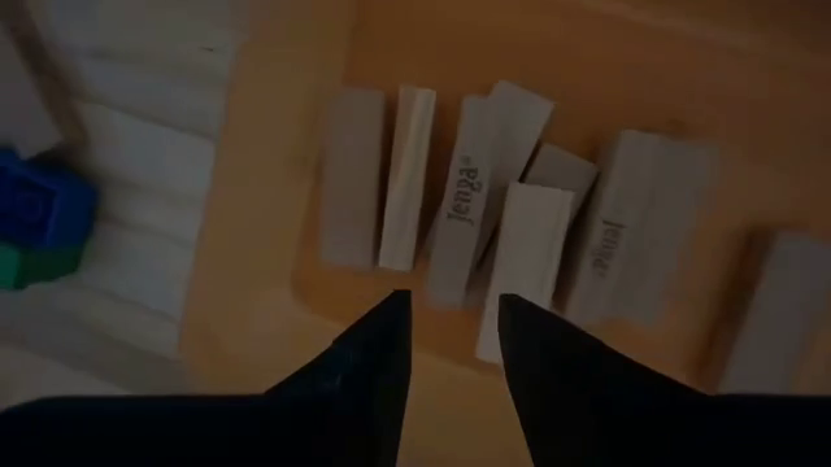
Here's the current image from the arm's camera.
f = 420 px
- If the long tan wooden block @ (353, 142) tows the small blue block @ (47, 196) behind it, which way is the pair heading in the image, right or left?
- right
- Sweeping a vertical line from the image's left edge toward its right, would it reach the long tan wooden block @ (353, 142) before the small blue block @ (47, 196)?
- no
